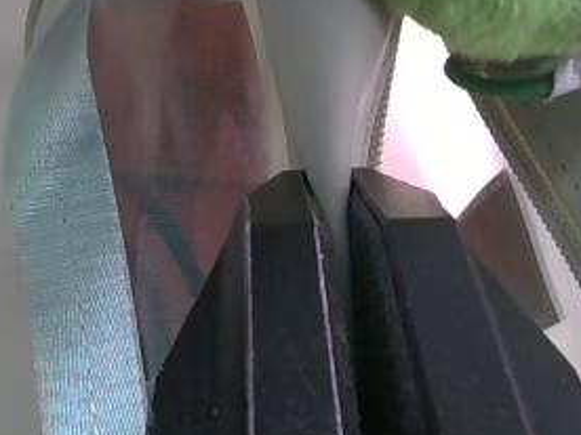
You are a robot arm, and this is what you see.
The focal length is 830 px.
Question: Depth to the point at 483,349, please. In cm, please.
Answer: approximately 6.6 centimetres

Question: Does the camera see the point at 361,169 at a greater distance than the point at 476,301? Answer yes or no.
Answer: yes

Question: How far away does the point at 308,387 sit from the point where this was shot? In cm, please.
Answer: approximately 6.3 centimetres

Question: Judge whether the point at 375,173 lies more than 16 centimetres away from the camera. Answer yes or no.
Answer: no

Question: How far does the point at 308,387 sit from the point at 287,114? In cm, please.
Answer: approximately 4.1 centimetres

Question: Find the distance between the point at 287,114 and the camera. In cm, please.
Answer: approximately 9.6 centimetres

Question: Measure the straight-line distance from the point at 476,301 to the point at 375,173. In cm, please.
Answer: approximately 2.7 centimetres

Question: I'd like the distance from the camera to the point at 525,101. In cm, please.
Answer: approximately 12.0 centimetres

